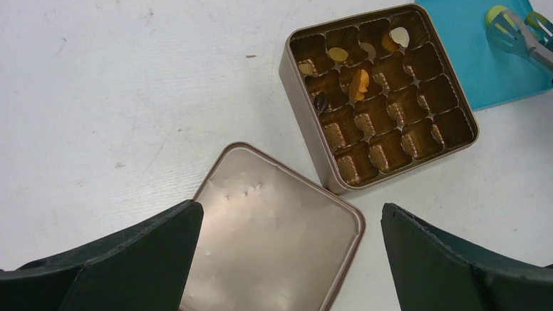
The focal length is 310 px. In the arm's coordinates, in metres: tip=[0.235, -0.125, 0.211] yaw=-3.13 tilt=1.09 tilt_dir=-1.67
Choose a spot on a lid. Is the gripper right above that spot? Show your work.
Lid: at (282, 233)
Where the gripper would land: (259, 223)
Gap right in the picture ≈ 0.026 m
Gap up in the picture ≈ -0.011 m
Picture right, in the arm's axes = (cos(yaw), sin(yaw)) = (cos(-3.13), sin(-3.13)) = (-1.000, -0.012)
Picture up, in the arm's axes = (-sin(yaw), cos(yaw)) = (0.012, -1.000)
Move = gap right × picture right + gap up × picture up = 0.026 × (-1.000, -0.012) + (-0.011) × (0.012, -1.000) = (-0.026, 0.011) m
New position = tip + move = (0.235, -0.125) + (-0.026, 0.011) = (0.209, -0.114) m
Distance to move = √((-0.026)² + 0.011²) = 0.028 m
Lined up (within 0.02 m)? 0.028 ≥ 0.02, so no
